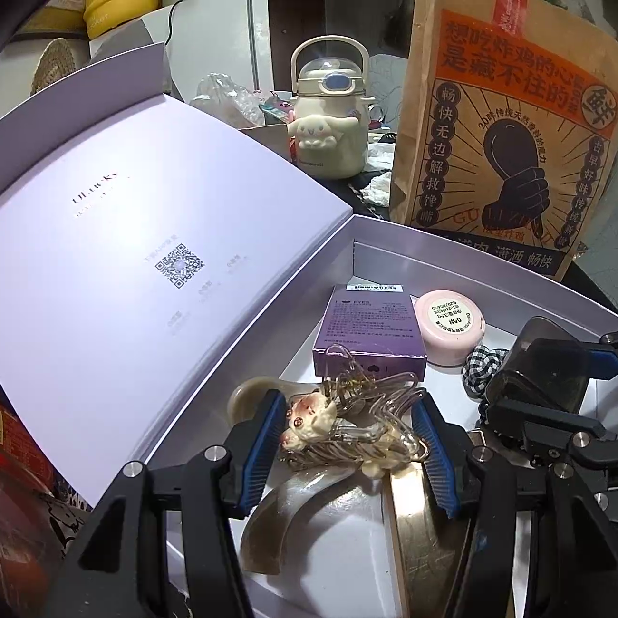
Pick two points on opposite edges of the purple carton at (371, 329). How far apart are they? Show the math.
Physical size ≈ 4.9 cm
Edges: (321, 327), (419, 332)
Size in pixels = √((419 - 321)² + (332 - 327)²) = 98 px
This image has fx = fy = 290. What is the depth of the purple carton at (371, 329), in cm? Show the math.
Depth = focal length × physical size / size in pixels = 290 × 4.9 / 98 = 14.5 cm
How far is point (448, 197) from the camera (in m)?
0.17
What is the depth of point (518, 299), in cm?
16.8
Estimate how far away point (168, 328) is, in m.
0.11
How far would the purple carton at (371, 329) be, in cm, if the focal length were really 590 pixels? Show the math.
Depth = focal length × physical size / size in pixels = 590 × 4.9 / 98 = 29.5 cm
